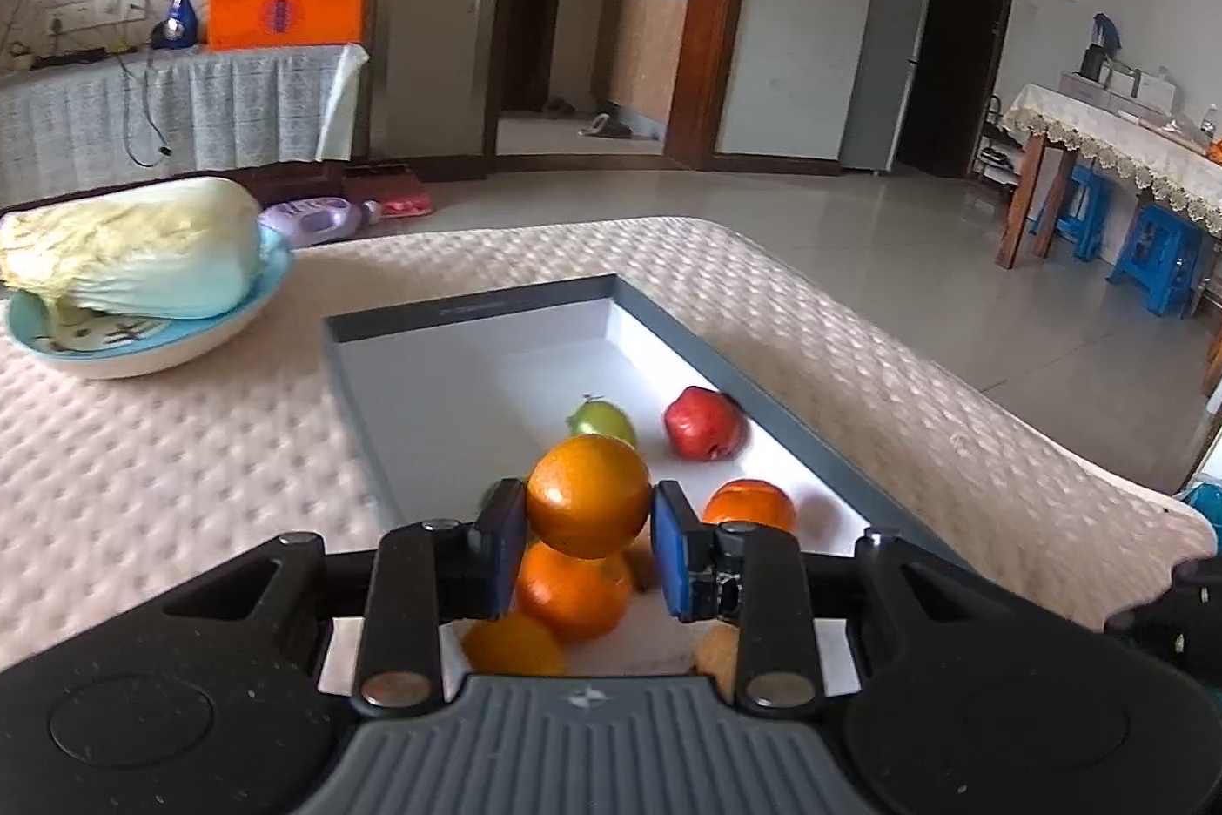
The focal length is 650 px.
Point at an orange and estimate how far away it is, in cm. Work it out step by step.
Pixel: (589, 491)
Edges: (588, 435), (588, 557)
Apparent size = 557 − 435 = 122 px
Actual size ≈ 2.8 cm
Distance = focal length × actual size / apparent size = 650 × 2.8 / 122 = 14.9 cm
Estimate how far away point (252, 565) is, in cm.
8.4
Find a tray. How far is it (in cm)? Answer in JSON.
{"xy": [453, 393], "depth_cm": 32.5}
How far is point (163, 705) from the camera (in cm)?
4.9
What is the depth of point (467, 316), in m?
0.343
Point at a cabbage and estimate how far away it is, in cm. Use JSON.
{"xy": [173, 247], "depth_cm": 30.9}
